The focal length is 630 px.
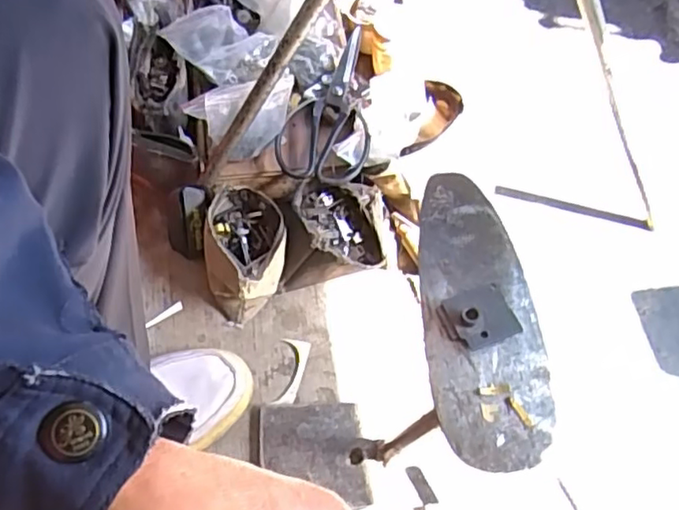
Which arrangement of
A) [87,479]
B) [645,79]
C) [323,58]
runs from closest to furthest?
[87,479], [323,58], [645,79]

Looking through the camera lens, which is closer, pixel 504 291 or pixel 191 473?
pixel 191 473

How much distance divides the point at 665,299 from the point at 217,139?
475mm

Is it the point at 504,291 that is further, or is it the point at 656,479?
the point at 656,479

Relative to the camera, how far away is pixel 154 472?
21.5 cm

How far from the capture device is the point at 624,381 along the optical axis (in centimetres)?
60.6

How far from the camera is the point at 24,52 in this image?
271mm

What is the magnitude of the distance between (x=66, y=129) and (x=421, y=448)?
426mm

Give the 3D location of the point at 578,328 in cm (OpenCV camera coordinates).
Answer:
(24.2, 7.4, 63.1)

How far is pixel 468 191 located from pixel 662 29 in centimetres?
62.3

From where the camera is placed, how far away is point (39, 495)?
20.8 cm

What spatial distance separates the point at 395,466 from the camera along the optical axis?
22.65 inches

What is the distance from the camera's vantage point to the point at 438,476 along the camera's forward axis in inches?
22.75

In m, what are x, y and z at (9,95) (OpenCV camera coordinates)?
(-0.138, -0.066, 0.271)

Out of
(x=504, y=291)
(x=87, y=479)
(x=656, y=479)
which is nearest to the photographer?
(x=87, y=479)

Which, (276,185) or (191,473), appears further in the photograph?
(276,185)

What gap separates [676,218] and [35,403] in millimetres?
665

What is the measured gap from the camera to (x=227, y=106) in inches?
21.95

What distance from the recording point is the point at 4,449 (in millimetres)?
205

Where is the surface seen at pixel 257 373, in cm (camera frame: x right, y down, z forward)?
(-8.0, 11.5, 61.9)

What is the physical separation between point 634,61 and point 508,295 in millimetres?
610

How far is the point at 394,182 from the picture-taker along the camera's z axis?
63.0 cm

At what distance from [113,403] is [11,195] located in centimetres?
8.2
